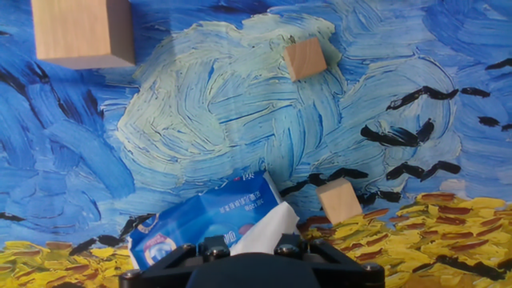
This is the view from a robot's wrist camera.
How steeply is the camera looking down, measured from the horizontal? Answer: 86°
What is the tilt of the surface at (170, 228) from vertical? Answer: 75°
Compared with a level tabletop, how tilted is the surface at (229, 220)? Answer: 20°
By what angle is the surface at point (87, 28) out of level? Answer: 1°
